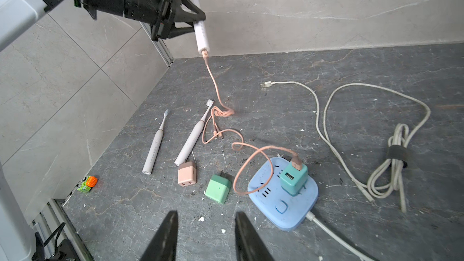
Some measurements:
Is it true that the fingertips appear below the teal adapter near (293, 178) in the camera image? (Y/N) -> Y.
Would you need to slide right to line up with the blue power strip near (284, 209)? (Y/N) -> Y
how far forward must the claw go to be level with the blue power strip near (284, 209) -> The blue power strip near (284, 209): 12.9 centimeters.
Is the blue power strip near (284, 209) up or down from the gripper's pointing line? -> In gripper coordinates, pointing straight at the blue power strip near (284, 209) requires the gripper to move down.
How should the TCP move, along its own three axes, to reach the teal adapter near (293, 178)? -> The fingertips will meet the teal adapter near (293, 178) after a gripper-frame move of 12.6 centimeters to the right, 10.1 centimeters down and 13.4 centimeters forward.
